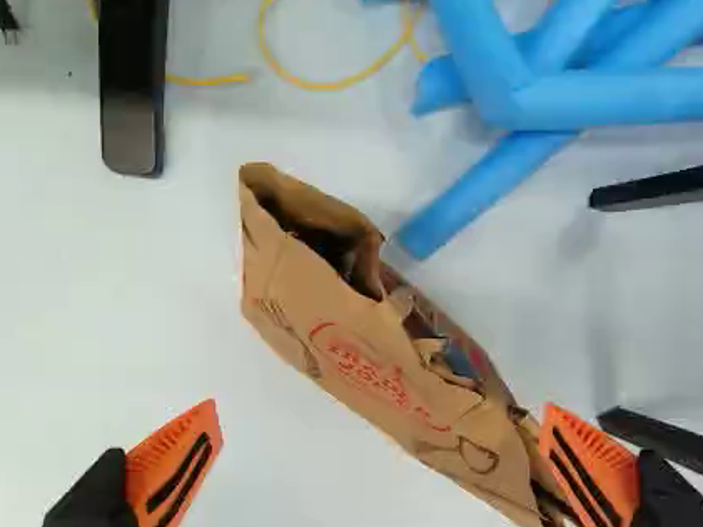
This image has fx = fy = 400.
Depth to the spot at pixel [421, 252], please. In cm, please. around 55.1 cm
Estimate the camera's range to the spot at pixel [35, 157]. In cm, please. around 57.0 cm
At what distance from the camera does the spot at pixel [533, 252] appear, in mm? around 598 mm
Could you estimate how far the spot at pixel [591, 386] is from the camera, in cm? around 59.1 cm
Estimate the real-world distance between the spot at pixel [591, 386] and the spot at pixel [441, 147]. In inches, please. around 17.2 in
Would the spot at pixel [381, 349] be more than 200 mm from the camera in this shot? yes
